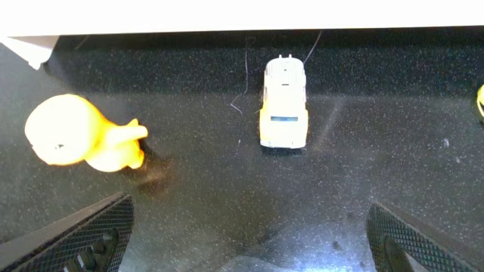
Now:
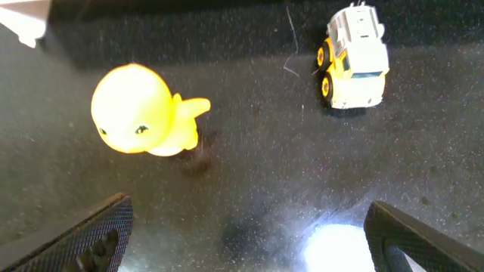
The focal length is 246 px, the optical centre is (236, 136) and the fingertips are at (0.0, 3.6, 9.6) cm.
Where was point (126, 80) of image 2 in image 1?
[59, 105]
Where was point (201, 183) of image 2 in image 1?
[137, 200]
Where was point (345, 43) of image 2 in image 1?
[268, 89]
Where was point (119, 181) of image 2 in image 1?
[72, 189]
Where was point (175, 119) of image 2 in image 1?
[106, 140]
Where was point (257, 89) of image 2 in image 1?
[203, 122]
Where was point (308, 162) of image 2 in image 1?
[233, 193]
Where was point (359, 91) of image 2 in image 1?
[282, 133]
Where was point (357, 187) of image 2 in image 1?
[273, 223]
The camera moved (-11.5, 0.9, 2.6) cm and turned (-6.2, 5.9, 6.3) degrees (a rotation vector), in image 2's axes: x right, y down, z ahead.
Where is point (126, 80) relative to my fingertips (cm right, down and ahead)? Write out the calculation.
Same point in image 1: (59, 105)
Lens distortion: small
Corrected for the turn = (59, 105) rotated by (6.2, -5.9, -6.3) degrees = (10, 97)
Shift in x = 10 - 126 = -116 px
Pixels from centre = 10 - 236 = -226 px
Depth = (focal length * move right - pixels from centre * move ahead) / shift = (246 * (-11.5) - (-226) * 2.6) / (-116) = (-2829 - (-587.6)) / (-116) = -2241.4 / (-116) = 19.3 cm
Right of the camera = (x - centre x) * depth / focal length = (126 - 236) * 19.3 / 246 = -8.6 cm
Down from the camera = (y - centre y) * depth / focal length = (80 - 136) * 19.3 / 246 = -4.4 cm
From the fingertips = (right, down, depth) - fingertips = (-8.6, -4.4, 19.3) - (0.0, 3.6, 9.6) = (-8.6, -8.0, 9.7) cm
If I closed now, would that point be between the fingertips? no
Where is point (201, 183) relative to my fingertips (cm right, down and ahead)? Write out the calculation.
Same point in image 1: (137, 200)
Lens distortion: small
Corrected for the turn = (137, 200) rotated by (6.2, -5.9, -6.3) degrees = (116, 187)
Shift in x = 116 - 201 = -85 px
Pixels from centre = 116 - 236 = -120 px
Depth = (focal length * move right - pixels from centre * move ahead) / shift = (246 * (-11.5) - (-120) * 2.6) / (-85) = (-2829 - (-312)) / (-85) = -2517 / (-85) = 29.6 cm
Right of the camera = (x - centre x) * depth / focal length = (201 - 236) * 29.6 / 246 = -4.2 cm
Down from the camera = (y - centre y) * depth / focal length = (183 - 136) * 29.6 / 246 = 5.7 cm
From the fingertips = (right, down, depth) - fingertips = (-4.2, 5.7, 29.6) - (0.0, 3.6, 9.6) = (-4.2, 2.1, 20.0) cm
If I closed now, would that point be between the fingertips? no
